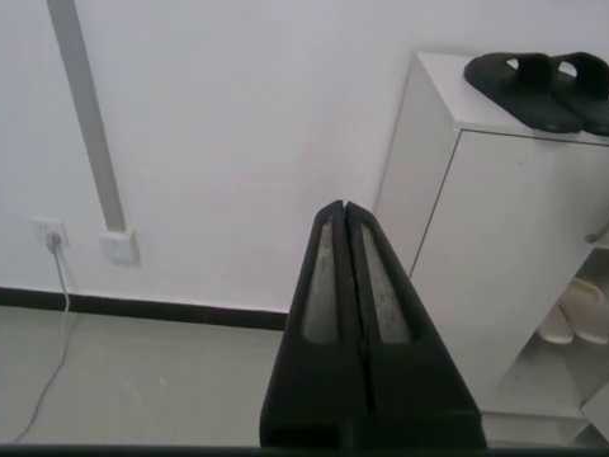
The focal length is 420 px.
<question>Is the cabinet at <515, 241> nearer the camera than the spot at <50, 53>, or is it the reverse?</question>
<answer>cabinet at <515, 241></answer>
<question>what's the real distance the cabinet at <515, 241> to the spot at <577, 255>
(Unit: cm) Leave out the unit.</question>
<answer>9.2</answer>
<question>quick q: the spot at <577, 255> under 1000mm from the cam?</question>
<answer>yep</answer>
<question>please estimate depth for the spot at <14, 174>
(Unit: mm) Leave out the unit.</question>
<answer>779</answer>
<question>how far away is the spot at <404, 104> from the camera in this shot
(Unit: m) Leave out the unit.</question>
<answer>0.630</answer>
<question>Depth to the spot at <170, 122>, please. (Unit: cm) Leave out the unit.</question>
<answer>69.4</answer>
